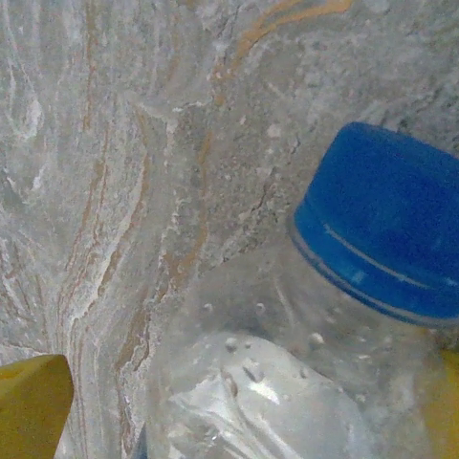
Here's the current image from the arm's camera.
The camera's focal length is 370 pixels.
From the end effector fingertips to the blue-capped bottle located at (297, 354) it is 2 cm.
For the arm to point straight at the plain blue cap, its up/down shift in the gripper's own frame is 4 cm up.
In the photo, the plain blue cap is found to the right of the gripper.
